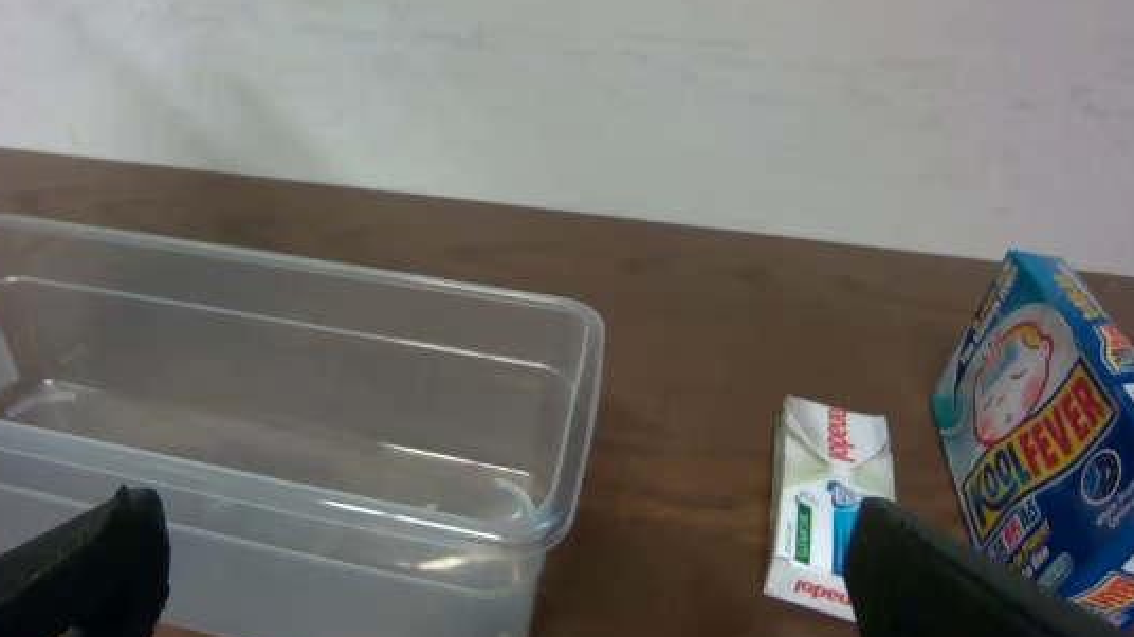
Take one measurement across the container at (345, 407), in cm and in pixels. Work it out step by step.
Physical span: about 15.7 cm
Opposite edges: (171, 620), (229, 248)
Apparent span = sqrt((229 - 171)^2 + (620 - 248)^2) = 376 px
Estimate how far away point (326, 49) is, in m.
0.592
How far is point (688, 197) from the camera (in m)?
0.599
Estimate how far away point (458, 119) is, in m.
0.602
